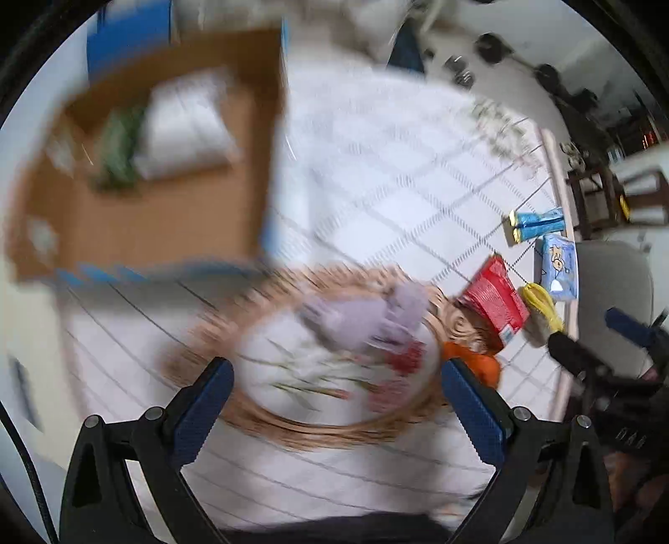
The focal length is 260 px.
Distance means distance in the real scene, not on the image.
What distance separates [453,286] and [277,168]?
0.235 meters

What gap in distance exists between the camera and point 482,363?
0.810 ft

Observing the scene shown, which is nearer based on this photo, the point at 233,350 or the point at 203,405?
the point at 203,405

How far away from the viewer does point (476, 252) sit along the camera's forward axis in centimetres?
27.7

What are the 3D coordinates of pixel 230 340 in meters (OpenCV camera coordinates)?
(-0.109, 0.057, 0.241)

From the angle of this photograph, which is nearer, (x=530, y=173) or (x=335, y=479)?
(x=335, y=479)

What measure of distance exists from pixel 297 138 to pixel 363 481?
42.2 cm

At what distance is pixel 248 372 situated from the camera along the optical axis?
243 mm

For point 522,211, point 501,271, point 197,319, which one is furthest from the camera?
point 522,211

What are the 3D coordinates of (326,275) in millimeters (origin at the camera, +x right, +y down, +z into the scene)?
(-10, -8, 254)

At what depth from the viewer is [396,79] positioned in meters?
0.267

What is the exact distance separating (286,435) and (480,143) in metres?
0.453

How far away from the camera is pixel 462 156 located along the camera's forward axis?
277 millimetres

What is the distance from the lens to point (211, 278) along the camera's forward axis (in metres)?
0.239

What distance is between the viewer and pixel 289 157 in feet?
0.819

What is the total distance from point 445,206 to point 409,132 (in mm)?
104

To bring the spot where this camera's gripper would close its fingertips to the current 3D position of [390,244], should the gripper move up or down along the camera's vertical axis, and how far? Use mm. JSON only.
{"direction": "up", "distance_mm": 76}

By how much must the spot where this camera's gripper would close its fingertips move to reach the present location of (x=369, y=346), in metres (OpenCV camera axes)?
(0.034, 0.030, 0.128)

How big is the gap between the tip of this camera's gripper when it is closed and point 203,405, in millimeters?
73

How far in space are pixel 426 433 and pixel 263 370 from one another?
0.213 meters

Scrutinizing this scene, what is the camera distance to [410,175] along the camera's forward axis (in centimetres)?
26.7

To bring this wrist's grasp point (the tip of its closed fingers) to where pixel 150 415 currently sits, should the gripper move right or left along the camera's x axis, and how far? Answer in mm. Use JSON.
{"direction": "left", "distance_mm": 62}

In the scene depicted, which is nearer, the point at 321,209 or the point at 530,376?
the point at 321,209

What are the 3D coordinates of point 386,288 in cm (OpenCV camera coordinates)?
(5.1, 0.5, 26.2)

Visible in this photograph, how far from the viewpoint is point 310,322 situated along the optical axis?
0.824 ft

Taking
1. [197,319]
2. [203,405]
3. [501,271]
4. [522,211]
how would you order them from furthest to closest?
[522,211] > [501,271] > [197,319] > [203,405]

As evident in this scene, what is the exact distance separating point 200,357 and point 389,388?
208 millimetres
